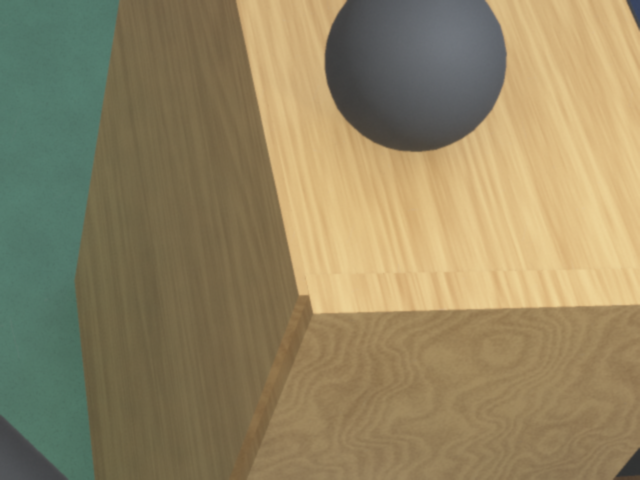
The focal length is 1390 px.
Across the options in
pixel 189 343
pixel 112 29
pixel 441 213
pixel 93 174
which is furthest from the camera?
pixel 112 29

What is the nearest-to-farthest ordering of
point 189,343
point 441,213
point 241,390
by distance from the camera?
point 441,213, point 241,390, point 189,343

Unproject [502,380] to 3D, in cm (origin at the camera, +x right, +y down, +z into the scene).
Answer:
(7.0, 5.4, 53.7)

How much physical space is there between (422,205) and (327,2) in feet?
0.351

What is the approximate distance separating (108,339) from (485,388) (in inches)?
16.32

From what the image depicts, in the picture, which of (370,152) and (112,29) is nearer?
(370,152)

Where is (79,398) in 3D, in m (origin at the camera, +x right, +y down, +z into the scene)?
(-0.174, 0.115, 1.008)

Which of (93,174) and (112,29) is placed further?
(112,29)

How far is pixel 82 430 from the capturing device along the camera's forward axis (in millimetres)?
993

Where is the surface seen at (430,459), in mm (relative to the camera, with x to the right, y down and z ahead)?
(46, 92, 582)

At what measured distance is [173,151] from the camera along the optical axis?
687mm

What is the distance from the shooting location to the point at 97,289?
948 mm

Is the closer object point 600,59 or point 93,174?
point 600,59

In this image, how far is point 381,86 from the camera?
0.484 meters

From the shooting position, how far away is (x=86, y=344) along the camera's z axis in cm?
100.6

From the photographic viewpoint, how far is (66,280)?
1067 mm

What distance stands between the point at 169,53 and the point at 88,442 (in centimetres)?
38.8

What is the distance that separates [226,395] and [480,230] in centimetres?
13.8

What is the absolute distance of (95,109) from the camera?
3.869 feet

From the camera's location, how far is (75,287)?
1.063m

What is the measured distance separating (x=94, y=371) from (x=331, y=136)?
19.20 inches

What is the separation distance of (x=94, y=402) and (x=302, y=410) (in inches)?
18.48

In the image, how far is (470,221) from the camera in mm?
516
